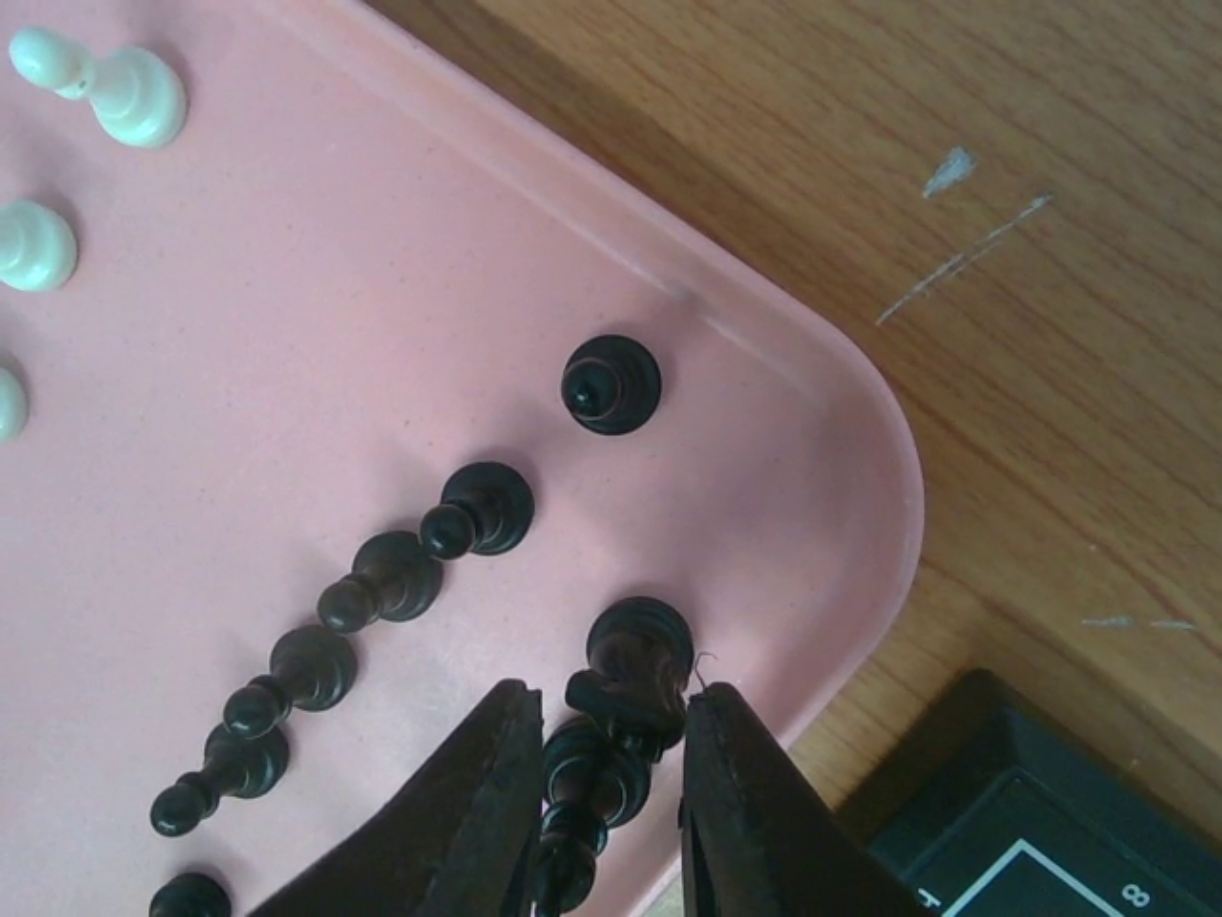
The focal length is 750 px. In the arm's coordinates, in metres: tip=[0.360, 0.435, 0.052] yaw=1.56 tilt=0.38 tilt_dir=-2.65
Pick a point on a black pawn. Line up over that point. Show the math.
Black pawn: at (312, 667)
Where the gripper would land: (633, 691)
Gap right in the picture ≈ -0.060 m
Gap up in the picture ≈ -0.008 m (measured in the arm's xy plane; from this camera angle, the point appears above the landing spot)
Picture right, in the arm's axes = (cos(yaw), sin(yaw)) = (cos(1.56), sin(1.56)) = (0.011, 1.000)
Picture up, in the arm's axes = (-sin(yaw), cos(yaw)) = (-1.000, 0.011)
Move = gap right × picture right + gap up × picture up = -0.060 × (0.011, 1.000) + (-0.008) × (-1.000, 0.011) = (0.007, -0.060) m
Target = tip + move = (0.360, 0.435) + (0.007, -0.060) = (0.367, 0.375) m
Length of the move = √(0.007² + (-0.060)²) = 0.060 m
Lined up before moving (within 0.02 m)? 0.060 ≥ 0.02, so no
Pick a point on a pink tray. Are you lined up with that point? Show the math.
Pink tray: at (329, 304)
Where the gripper would land: (633, 691)
Gap right in the picture ≈ -0.057 m
Gap up in the picture ≈ 0.055 m
Picture right, in the arm's axes = (cos(yaw), sin(yaw)) = (cos(1.56), sin(1.56)) = (0.011, 1.000)
Picture up, in the arm's axes = (-sin(yaw), cos(yaw)) = (-1.000, 0.011)
Move = gap right × picture right + gap up × picture up = -0.057 × (0.011, 1.000) + 0.055 × (-1.000, 0.011) = (-0.056, -0.056) m
Target = tip + move = (0.360, 0.435) + (-0.056, -0.056) = (0.304, 0.379) m
Length of the move = √((-0.056)² + (-0.056)²) = 0.079 m
Lined up (within 0.02 m)? 0.079 ≥ 0.02, so no
